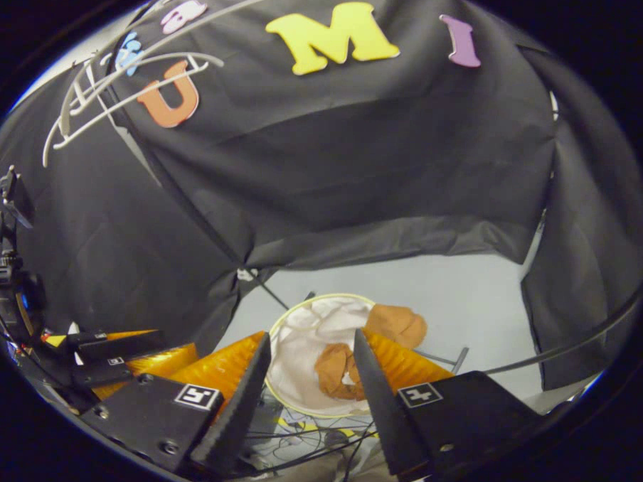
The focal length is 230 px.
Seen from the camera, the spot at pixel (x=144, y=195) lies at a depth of 61 centimeters.
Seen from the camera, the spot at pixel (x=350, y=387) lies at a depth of 52 centimeters.
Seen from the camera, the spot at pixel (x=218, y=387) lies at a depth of 8 centimeters.
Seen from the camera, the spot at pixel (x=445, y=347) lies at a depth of 67 centimeters.
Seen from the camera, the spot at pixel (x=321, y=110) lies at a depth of 61 centimeters.
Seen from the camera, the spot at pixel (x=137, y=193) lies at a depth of 59 centimeters.
